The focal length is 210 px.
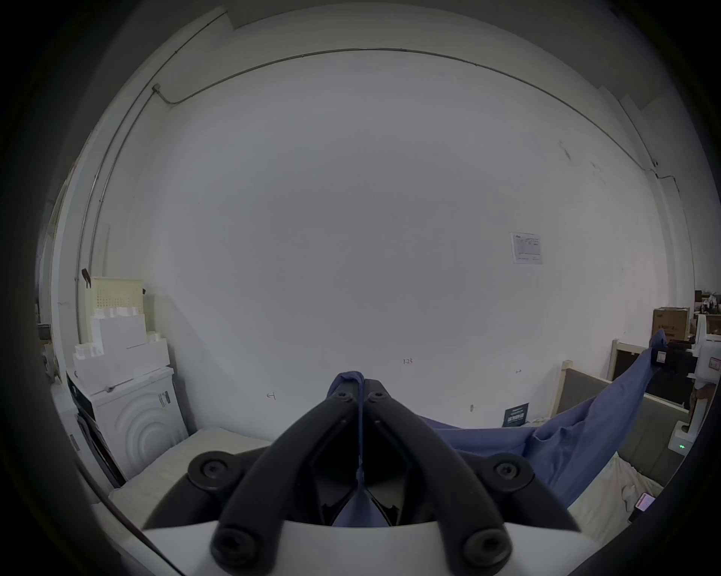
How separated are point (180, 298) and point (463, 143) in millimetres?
1803

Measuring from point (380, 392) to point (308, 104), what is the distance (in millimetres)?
1448

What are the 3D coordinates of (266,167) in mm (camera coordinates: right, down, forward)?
(-493, -630, 921)

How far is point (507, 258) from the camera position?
88.5 centimetres

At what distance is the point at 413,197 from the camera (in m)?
0.900

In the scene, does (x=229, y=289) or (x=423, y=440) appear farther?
(x=229, y=289)

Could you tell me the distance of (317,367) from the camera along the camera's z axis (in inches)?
35.23

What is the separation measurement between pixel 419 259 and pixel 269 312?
2.324ft

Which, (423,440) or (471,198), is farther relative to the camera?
(471,198)

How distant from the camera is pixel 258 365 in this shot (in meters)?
0.903

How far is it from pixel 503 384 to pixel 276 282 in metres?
1.227

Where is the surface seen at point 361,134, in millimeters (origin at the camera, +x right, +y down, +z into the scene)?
(3, -795, 912)

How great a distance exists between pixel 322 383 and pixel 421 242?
2.513ft

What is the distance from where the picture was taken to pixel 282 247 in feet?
2.983

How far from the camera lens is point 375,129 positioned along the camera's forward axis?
2.991 feet

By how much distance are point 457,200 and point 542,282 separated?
64.5 cm

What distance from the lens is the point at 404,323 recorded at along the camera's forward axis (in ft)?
2.919

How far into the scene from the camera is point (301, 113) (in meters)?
0.925

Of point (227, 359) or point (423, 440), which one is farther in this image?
point (227, 359)

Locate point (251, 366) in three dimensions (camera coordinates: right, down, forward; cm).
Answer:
(-53.4, 37.5, 90.4)

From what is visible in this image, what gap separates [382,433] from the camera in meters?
0.071
